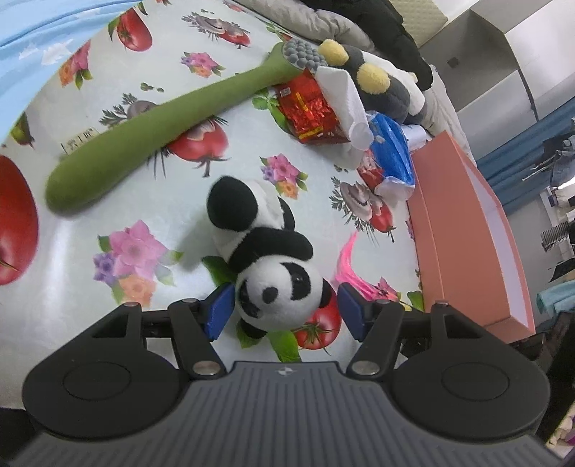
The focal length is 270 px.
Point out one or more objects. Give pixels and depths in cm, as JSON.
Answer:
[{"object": "long green plush", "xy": [158, 133], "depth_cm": 18.4}, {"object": "flowered tablecloth", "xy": [108, 201], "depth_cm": 15.9}, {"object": "black-and-white plush panda", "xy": [266, 262], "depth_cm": 14.0}, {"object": "red packet", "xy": [309, 108], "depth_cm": 30.7}]

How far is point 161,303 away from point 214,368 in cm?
11.7

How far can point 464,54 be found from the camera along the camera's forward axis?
5.116ft

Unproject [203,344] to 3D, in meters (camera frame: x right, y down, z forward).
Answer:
(-0.024, 0.034, 0.069)

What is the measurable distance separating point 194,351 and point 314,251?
19.6cm

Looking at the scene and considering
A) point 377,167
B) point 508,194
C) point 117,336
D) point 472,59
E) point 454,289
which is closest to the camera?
point 117,336

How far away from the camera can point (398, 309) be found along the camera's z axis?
3.60 inches

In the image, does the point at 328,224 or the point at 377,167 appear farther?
the point at 377,167

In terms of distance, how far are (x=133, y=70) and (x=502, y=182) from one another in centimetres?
268.5

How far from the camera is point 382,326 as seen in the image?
0.261ft

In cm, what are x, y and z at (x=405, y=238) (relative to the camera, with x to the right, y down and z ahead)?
(17.4, 1.8, 36.8)

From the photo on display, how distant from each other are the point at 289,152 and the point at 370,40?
0.495 m

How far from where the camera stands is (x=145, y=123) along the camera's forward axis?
0.568 ft

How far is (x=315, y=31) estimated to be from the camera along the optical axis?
1.642ft

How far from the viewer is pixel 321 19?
1.613 feet

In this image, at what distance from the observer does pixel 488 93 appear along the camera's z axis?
4.699 ft

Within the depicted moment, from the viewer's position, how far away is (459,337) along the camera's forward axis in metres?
0.071

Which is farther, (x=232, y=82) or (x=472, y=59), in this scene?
(x=472, y=59)
